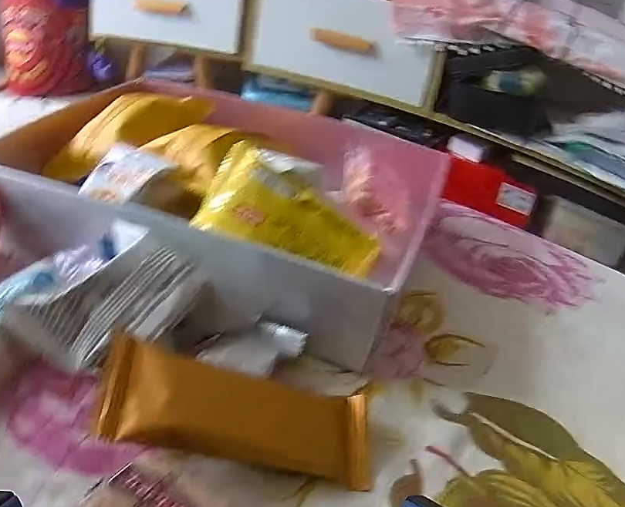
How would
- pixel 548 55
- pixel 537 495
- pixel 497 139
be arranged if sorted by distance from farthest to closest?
pixel 497 139, pixel 548 55, pixel 537 495

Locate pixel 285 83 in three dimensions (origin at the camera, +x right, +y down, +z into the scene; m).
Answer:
(-0.051, -0.385, 1.258)

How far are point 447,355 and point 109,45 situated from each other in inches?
52.11

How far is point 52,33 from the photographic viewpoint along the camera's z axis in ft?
4.363

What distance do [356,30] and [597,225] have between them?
640mm

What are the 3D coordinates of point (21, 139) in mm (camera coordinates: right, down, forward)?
(-182, -81, 332)

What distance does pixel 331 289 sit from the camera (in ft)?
0.792

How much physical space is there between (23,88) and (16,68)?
6.3cm

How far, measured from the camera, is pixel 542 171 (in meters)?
1.106

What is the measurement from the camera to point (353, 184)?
0.348 m

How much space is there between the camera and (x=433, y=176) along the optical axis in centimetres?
39.9

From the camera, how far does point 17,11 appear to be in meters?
1.291

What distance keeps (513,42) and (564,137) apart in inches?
8.30

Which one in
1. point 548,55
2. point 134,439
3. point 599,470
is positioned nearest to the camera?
point 134,439

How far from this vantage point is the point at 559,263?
40.8 cm

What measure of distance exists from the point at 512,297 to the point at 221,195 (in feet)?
0.640

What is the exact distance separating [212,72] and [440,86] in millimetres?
511

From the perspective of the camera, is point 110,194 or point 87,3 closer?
point 110,194

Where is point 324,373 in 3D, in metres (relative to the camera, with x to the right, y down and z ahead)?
(0.006, 0.054, 0.255)

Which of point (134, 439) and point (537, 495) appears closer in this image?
point (134, 439)

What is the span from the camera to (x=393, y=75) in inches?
43.96

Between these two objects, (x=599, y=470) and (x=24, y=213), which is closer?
(x=599, y=470)

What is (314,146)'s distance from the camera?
1.371 ft
